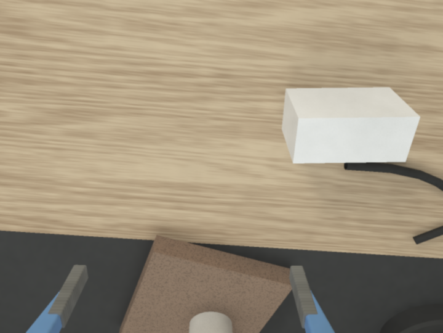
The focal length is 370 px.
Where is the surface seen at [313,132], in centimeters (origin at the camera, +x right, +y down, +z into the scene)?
(5.3, -2.0, 21.0)

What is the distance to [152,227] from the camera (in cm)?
30.8

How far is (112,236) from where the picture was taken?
313 mm

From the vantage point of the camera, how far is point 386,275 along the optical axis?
34.9 centimetres

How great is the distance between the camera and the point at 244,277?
12.38 inches

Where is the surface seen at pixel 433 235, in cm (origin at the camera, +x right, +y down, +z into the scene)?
(17.9, 5.9, 31.1)

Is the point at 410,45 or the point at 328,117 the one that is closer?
the point at 328,117

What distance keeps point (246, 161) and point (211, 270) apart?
0.330 feet

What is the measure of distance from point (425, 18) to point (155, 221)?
23.6cm

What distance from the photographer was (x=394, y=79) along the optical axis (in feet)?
0.79

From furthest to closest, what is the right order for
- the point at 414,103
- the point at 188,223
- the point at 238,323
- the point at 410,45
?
the point at 238,323 → the point at 188,223 → the point at 414,103 → the point at 410,45

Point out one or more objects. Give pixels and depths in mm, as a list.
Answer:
- box [203,288]: 321 mm
- block [347,125]: 208 mm

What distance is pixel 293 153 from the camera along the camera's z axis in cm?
22.1

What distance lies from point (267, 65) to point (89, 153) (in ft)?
0.46

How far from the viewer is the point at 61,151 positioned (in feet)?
0.87

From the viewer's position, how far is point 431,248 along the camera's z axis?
32.9 cm

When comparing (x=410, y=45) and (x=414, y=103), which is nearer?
(x=410, y=45)

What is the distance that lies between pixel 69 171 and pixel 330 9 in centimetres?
21.0
